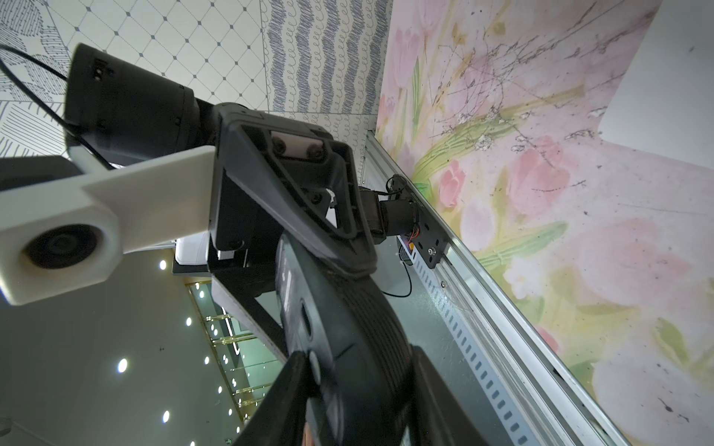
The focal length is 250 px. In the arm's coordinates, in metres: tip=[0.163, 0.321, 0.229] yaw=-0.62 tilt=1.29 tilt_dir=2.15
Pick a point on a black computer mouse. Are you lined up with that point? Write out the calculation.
Black computer mouse: at (348, 327)
Where the gripper would land, going straight down: (686, 292)
Error right in the image: about 0.015 m, after correcting for the viewing angle (in raw pixels, the point is left of the landing spot)
Error up in the image: about 0.022 m, after correcting for the viewing angle (in raw pixels, the point is below the landing spot)
Image right, in the arm's axes = (cos(yaw), sin(yaw)) = (cos(-0.62), sin(-0.62)) = (0.814, -0.581)
Image up, in the arm's axes = (-sin(yaw), cos(yaw)) = (0.581, 0.814)
Move = error right * image right + error up * image up = 0.015 * (0.814, -0.581) + 0.022 * (0.581, 0.814) = (0.025, 0.009) m
Target = tip + move = (0.163, 0.321) + (0.025, 0.009) = (0.188, 0.330) m
Distance to move = sqrt(0.025^2 + 0.009^2) = 0.027 m
Lined up (within 0.02 m)? 0.027 >= 0.02, so no
